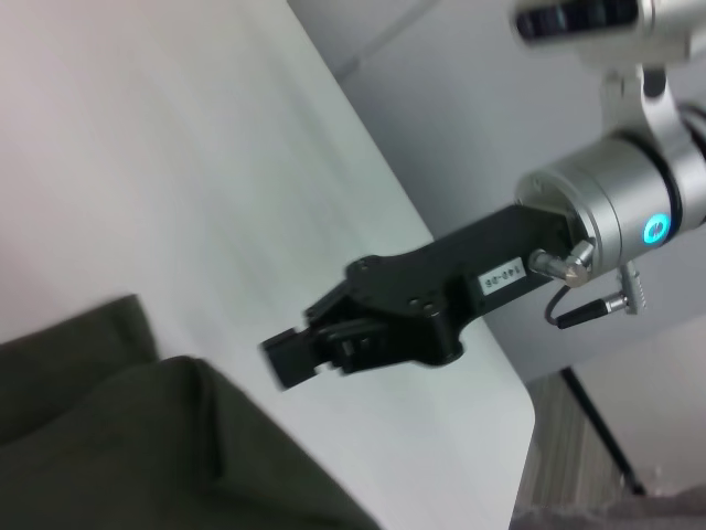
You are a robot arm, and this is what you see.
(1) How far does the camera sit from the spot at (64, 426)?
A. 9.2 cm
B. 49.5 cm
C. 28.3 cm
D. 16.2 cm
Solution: C
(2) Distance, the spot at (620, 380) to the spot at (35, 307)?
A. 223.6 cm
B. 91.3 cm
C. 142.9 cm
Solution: A
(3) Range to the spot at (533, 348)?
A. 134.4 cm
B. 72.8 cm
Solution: B
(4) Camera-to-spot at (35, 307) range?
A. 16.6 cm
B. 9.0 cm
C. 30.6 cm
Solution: C
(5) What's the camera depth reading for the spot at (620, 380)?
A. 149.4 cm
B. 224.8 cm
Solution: B
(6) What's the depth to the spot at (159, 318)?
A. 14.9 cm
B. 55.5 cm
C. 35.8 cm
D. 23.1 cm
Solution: C
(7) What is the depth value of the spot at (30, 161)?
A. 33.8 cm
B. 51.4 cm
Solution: A
